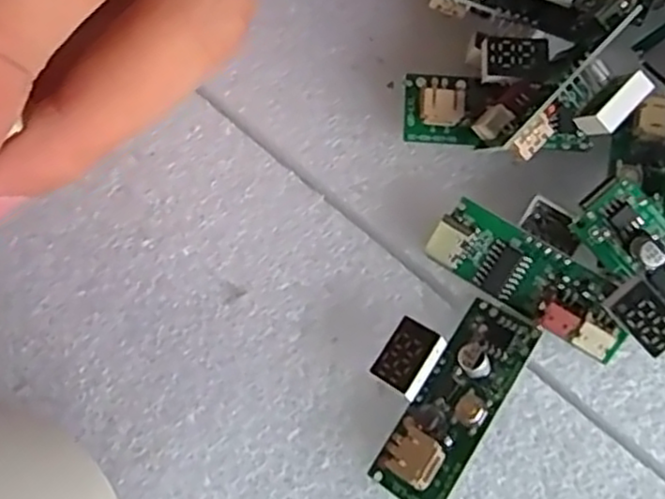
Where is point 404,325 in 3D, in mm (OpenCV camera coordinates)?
(13, 13, 128)

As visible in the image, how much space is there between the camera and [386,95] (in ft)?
0.48

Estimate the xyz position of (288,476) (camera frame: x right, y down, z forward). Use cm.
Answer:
(-0.8, 4.0, 13.1)

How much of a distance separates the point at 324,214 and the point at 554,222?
44 mm

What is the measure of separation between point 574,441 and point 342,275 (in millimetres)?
52

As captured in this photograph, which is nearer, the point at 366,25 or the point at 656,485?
the point at 656,485

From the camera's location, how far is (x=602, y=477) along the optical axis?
0.13 m

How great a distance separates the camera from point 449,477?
0.12 meters

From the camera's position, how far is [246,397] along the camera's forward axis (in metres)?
0.13

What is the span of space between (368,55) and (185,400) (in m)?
0.08

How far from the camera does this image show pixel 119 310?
0.446 ft

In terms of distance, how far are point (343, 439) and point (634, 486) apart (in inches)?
2.06

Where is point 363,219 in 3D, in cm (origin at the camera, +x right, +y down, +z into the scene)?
(0.6, -0.6, 14.1)

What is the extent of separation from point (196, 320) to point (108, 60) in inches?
2.08

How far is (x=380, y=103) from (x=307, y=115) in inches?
0.62

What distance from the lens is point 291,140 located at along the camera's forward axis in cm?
14.4

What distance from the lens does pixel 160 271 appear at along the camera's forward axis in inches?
5.41

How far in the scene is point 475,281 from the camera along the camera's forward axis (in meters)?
0.14

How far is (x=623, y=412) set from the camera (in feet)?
0.44
